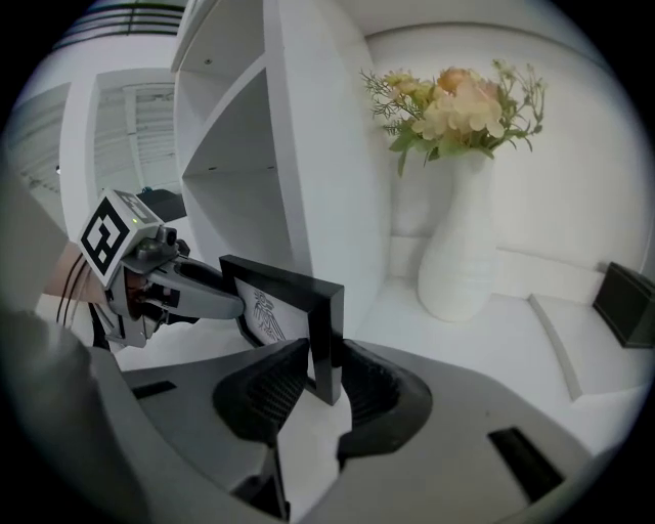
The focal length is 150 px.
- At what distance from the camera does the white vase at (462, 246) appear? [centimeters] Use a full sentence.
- The white vase at (462, 246) lies at roughly 13.5 centimeters from the camera.
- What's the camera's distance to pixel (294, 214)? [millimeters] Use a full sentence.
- Measured from the camera, pixel (294, 214) is 81 millimeters away.
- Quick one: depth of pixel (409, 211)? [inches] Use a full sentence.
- Relative to the camera, pixel (409, 211) sits at a depth of 9.3 inches.
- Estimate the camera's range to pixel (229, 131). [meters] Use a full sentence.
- The estimated depth of pixel (229, 131) from the camera is 0.113 meters.
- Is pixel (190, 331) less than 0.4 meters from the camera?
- Yes.
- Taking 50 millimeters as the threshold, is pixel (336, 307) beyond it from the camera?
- Yes.
